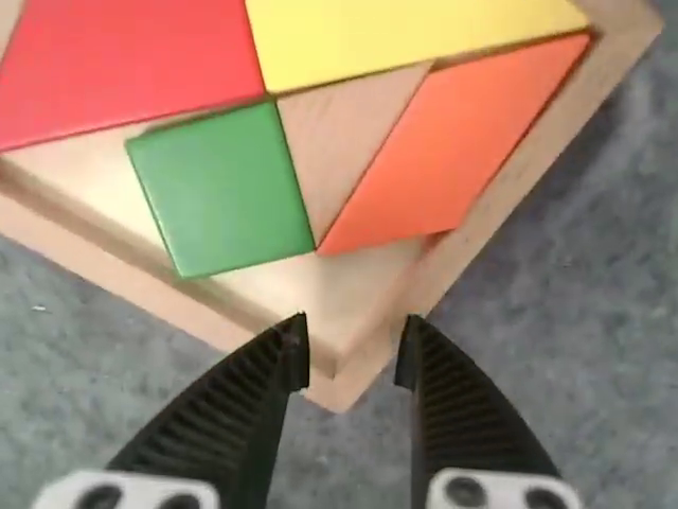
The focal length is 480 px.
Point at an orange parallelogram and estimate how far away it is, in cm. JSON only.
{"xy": [456, 144], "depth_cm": 10.7}
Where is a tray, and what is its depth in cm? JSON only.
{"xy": [511, 182], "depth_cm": 11.0}
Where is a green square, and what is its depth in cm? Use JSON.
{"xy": [217, 187], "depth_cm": 11.0}
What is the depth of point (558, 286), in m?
0.128
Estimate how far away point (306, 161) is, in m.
0.109
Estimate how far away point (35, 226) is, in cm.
11.4
